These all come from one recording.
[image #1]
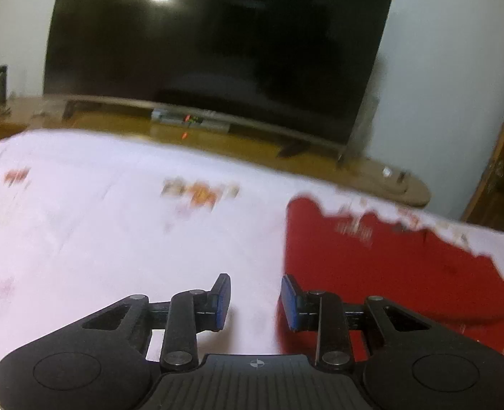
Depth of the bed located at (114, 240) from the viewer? About 8.4 inches.
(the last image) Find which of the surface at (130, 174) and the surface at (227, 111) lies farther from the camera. The surface at (227, 111).
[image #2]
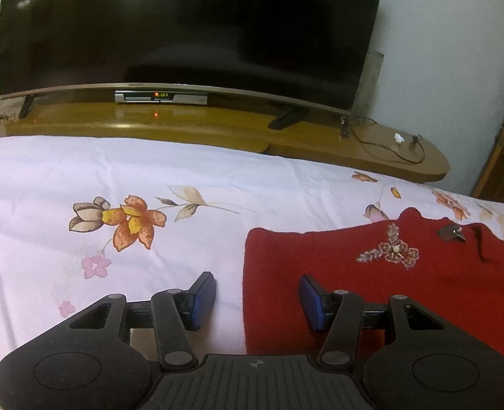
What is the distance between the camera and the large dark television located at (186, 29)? About 21.4 inches.
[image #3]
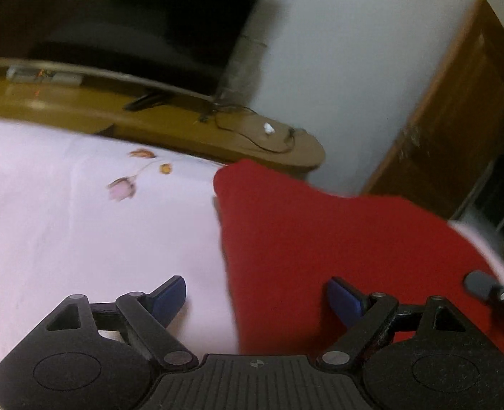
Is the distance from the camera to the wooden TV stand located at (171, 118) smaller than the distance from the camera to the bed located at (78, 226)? No.
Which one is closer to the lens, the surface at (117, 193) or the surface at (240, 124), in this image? The surface at (117, 193).
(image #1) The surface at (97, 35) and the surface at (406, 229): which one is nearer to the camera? The surface at (406, 229).
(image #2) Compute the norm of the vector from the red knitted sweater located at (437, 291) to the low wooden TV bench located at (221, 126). About 21.6 inches.
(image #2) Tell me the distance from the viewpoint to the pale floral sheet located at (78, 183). About 7.5 inches.
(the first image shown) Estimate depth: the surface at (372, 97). About 34.5 inches.
